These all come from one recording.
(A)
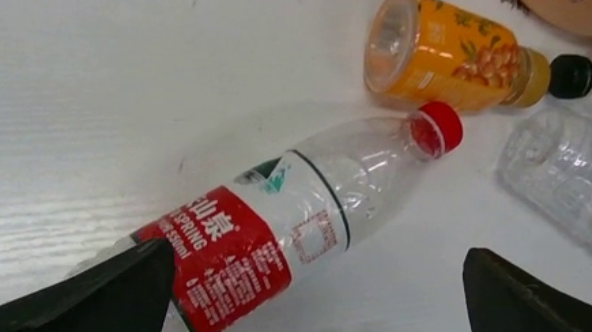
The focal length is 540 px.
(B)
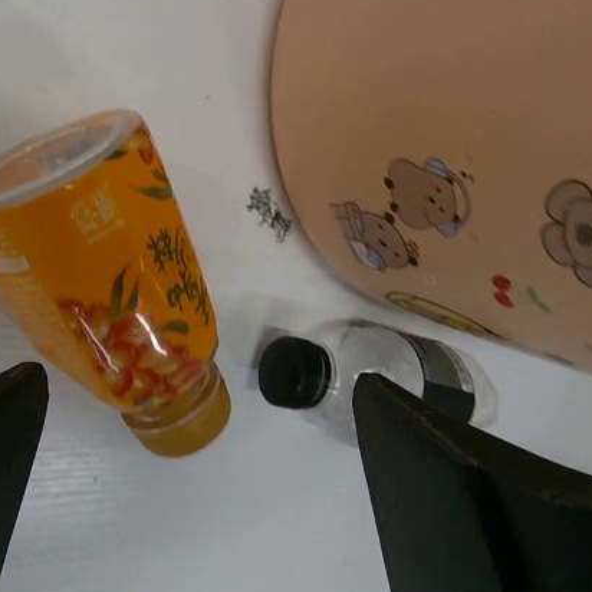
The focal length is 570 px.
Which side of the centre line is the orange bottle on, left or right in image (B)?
left
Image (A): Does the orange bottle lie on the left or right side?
right
